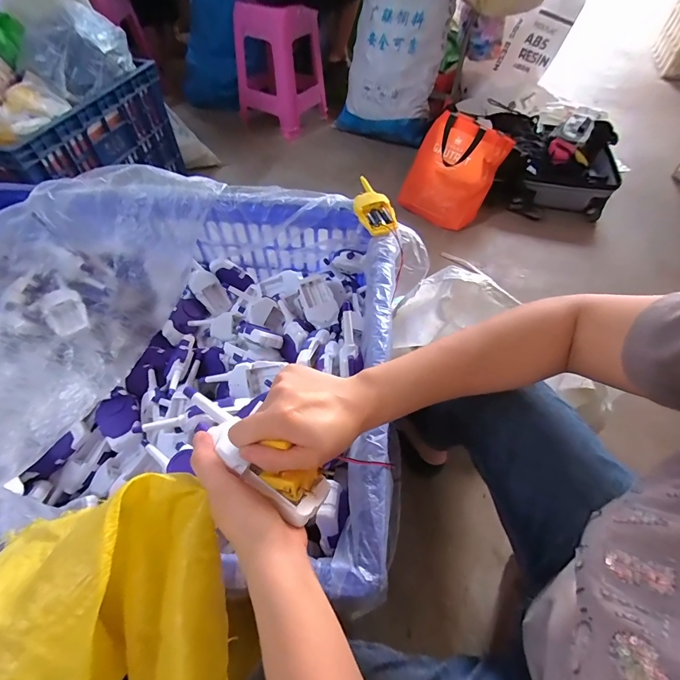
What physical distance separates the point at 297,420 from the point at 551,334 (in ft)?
0.724

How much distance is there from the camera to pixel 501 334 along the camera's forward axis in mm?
304

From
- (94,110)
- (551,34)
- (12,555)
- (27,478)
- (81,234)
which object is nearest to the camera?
(12,555)

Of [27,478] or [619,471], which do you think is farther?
[27,478]

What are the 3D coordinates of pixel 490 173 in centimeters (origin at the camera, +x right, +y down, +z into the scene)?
(51.2, -56.5, 120.1)

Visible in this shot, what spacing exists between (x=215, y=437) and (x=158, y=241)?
0.622 metres

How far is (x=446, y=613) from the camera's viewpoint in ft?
2.097

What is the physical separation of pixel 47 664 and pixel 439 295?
486mm

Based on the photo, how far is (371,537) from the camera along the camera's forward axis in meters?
0.344

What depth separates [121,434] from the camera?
61.5cm

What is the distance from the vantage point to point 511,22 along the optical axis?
5.000 ft

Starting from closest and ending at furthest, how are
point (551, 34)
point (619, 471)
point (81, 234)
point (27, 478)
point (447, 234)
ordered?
point (619, 471) < point (27, 478) < point (81, 234) < point (447, 234) < point (551, 34)

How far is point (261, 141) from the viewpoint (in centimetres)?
182.8

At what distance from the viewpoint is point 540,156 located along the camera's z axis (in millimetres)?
1387

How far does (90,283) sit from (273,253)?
36.0 cm

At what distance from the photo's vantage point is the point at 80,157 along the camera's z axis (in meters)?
0.991

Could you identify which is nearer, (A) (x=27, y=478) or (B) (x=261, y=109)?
(A) (x=27, y=478)

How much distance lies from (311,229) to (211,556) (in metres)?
0.600

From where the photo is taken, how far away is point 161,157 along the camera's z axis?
4.220 feet

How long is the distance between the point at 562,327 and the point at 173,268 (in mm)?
771

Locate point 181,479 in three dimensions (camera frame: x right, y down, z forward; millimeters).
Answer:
(-124, 109, 275)

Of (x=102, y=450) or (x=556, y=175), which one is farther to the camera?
(x=556, y=175)

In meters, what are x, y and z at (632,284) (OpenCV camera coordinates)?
(0.990, -0.189, 1.192)
